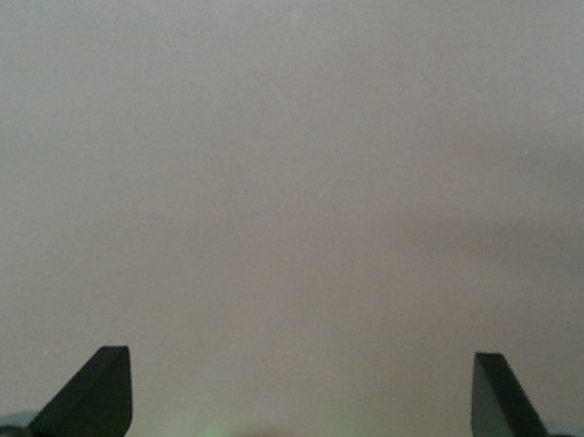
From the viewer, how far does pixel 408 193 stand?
0.60 metres

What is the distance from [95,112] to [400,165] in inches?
12.82

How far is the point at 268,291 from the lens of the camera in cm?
65.6

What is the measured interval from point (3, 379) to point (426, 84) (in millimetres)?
606

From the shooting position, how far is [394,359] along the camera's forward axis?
66.1 centimetres

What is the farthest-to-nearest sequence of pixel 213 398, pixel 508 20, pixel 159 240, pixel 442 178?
pixel 213 398
pixel 159 240
pixel 442 178
pixel 508 20

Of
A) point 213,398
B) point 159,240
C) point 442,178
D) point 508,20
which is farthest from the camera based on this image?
point 213,398

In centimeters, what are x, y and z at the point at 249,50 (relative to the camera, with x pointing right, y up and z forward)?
(-4.3, 17.0, 57.7)

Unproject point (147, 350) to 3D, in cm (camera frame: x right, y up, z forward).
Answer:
(-16.6, -15.2, 70.2)

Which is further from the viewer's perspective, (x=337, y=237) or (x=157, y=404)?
(x=157, y=404)

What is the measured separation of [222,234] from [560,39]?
401mm

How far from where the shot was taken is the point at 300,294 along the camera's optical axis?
65.2 centimetres

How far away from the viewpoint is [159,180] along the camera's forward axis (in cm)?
63.4

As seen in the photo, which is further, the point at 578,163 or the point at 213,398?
the point at 213,398

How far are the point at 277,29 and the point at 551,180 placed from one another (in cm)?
31.8

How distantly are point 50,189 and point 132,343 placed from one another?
199 millimetres

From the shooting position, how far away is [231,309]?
67.0 cm

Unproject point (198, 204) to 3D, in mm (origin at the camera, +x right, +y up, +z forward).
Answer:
(-99, 16, 636)

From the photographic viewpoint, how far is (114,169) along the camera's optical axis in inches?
25.12

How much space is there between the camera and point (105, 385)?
0.473 ft

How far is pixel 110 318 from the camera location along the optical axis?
695mm

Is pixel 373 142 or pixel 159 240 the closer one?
pixel 373 142

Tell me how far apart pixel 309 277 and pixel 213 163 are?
0.529ft
